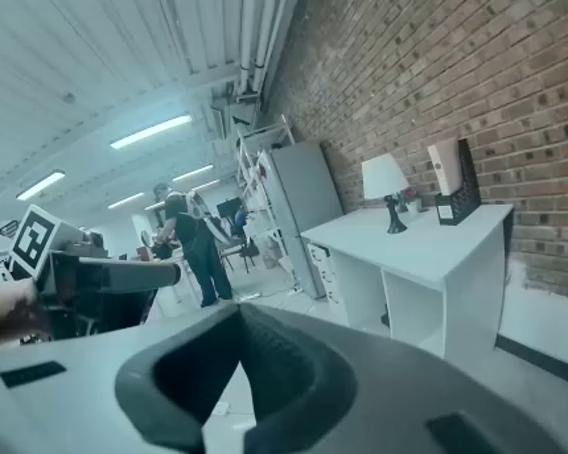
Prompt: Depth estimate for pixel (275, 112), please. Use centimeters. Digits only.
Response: 258.3

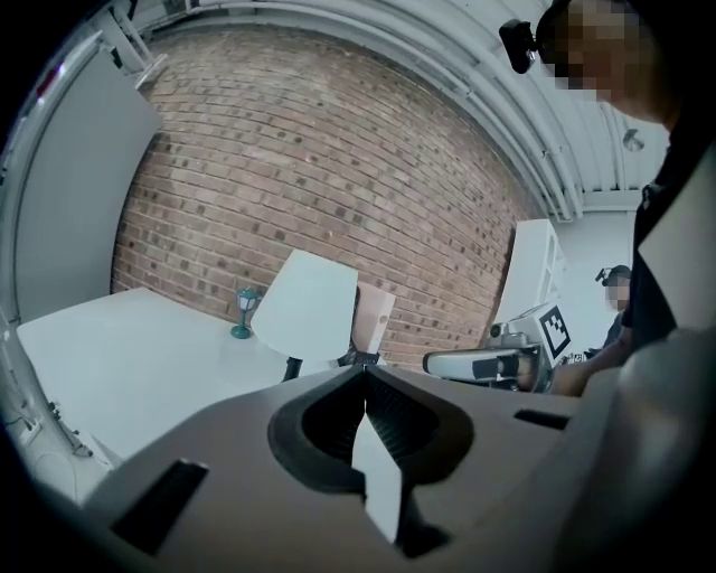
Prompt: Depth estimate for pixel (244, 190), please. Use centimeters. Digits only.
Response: 54.0

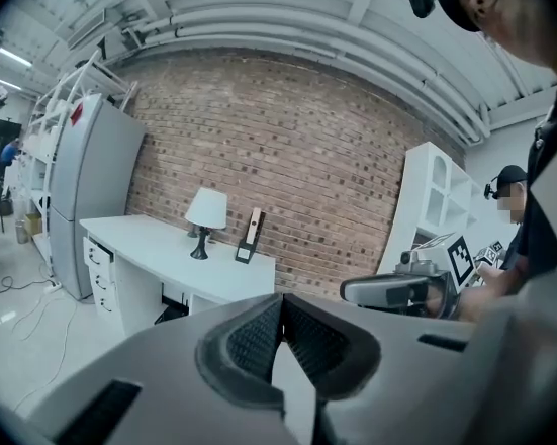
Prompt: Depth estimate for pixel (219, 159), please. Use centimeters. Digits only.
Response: 105.0

